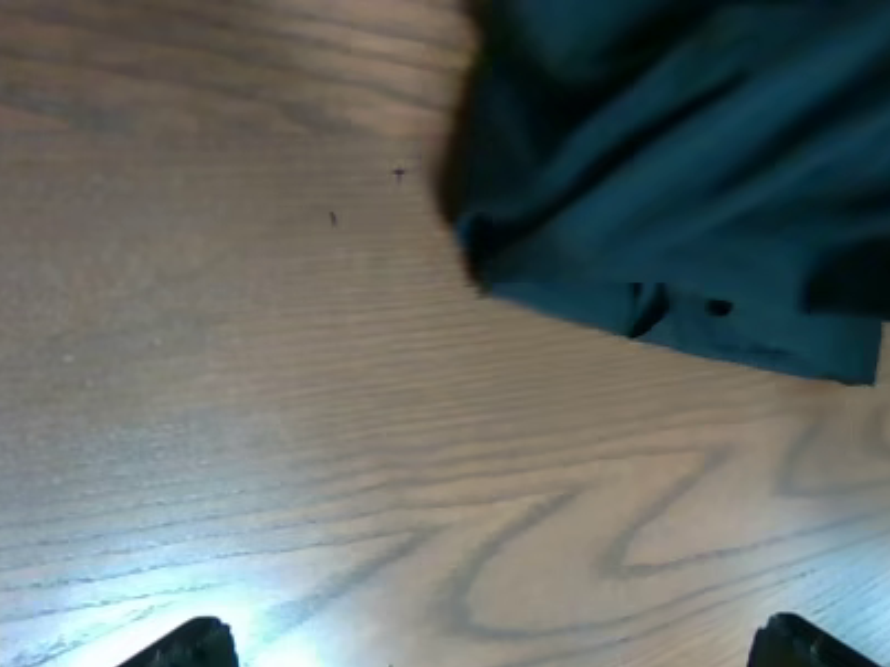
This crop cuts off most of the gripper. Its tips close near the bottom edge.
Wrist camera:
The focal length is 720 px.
If I want the fingers aimed exactly at the black fabric located at (765, 175), how do I shift them without going forward?
[A] left 120 millimeters / up 21 millimeters [B] right 120 millimeters / down 21 millimeters [C] right 120 millimeters / up 21 millimeters [D] left 120 millimeters / down 21 millimeters

C

Approach-axis distance from fingertips to the black fabric located at (765, 175), please.
[A] 261 millimeters [B] 626 millimeters [C] 404 millimeters

A

